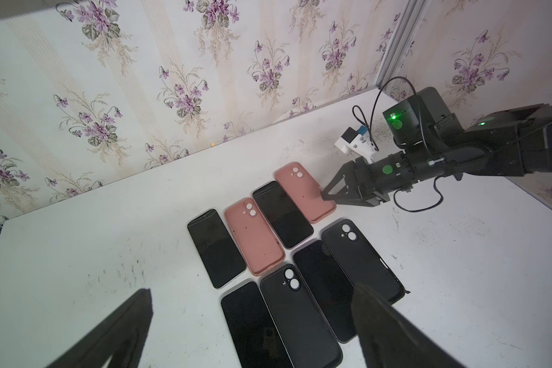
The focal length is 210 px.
Along the gripper's pointing direction, the black soft case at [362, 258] lies ahead of the fingertips by 0.225m.
The left/right gap between the gripper fingers and the black soft case measures 0.205m to the right.
The forward offset of the bare black phone from the gripper's fingertips along the approach axis is 0.311m.
The left/right displacement of the bare black phone relative to the tool tip is 0.064m to the right.
